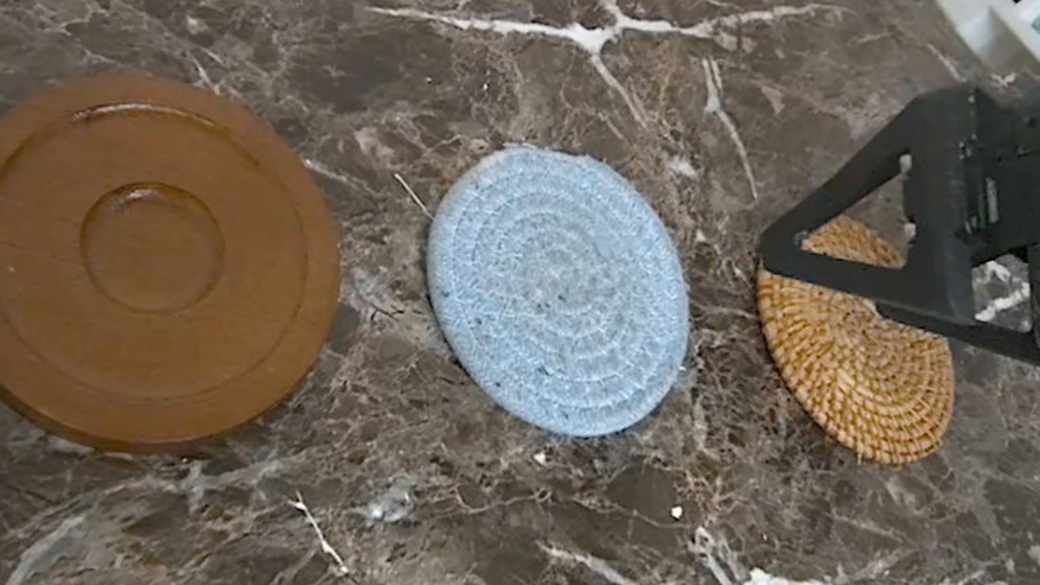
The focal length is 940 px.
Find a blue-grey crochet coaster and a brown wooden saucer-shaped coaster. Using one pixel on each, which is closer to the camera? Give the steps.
Blue-grey crochet coaster: pixel (554, 262), depth ≈ 33.9 cm
Brown wooden saucer-shaped coaster: pixel (137, 227), depth ≈ 27.5 cm
Compare the depths: 27.5 < 33.9
Closer to the camera: brown wooden saucer-shaped coaster
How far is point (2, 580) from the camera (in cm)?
22.8
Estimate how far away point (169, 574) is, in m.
0.245
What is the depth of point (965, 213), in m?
0.280
